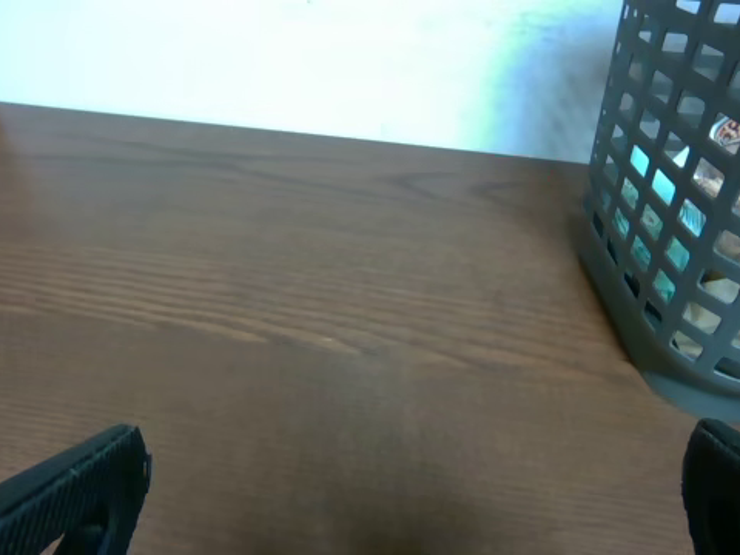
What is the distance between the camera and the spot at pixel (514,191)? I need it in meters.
Estimated at 0.522 m.
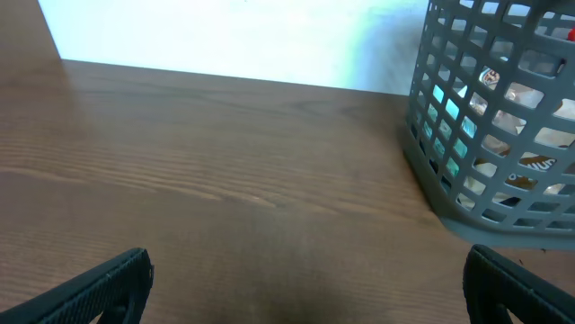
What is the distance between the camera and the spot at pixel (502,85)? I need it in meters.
Estimated at 0.216 m.
